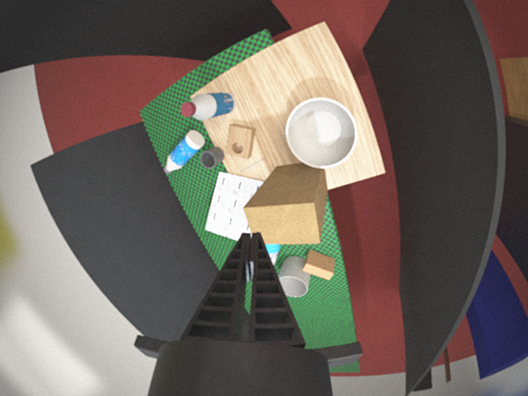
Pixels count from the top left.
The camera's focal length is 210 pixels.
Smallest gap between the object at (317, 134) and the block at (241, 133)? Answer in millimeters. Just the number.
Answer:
101
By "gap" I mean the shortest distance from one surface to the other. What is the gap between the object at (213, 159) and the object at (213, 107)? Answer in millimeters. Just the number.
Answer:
98
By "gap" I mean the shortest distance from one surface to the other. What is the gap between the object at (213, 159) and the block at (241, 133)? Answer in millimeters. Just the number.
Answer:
23
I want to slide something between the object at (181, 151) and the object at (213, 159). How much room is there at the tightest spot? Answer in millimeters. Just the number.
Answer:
19
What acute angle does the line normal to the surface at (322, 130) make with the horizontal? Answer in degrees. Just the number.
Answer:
90
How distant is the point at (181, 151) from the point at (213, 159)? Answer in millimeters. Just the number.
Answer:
95
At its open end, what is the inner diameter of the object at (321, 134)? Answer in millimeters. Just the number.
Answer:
139
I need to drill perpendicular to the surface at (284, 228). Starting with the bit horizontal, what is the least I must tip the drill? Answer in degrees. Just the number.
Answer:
90
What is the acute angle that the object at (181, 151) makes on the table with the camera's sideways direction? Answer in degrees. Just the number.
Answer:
39
